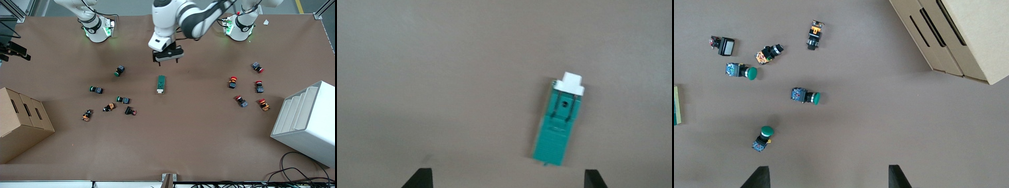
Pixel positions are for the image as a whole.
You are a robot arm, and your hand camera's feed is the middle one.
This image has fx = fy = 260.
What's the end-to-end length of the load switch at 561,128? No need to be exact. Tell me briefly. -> Somewhere around 5 in.
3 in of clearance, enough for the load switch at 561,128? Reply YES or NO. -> YES.
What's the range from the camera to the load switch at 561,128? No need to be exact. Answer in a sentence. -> The camera is 14 in from the load switch at 561,128.
